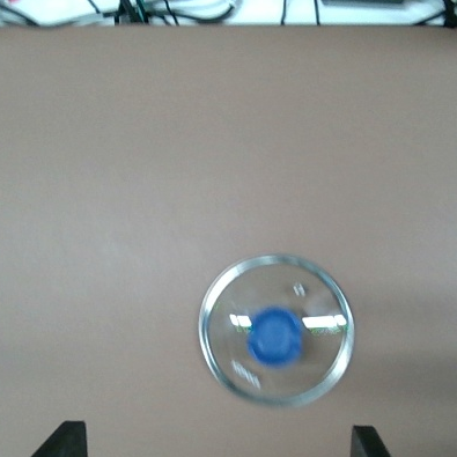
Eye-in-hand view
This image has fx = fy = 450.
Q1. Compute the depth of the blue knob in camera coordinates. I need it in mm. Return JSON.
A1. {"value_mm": 455}

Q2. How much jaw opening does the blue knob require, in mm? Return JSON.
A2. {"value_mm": 53}

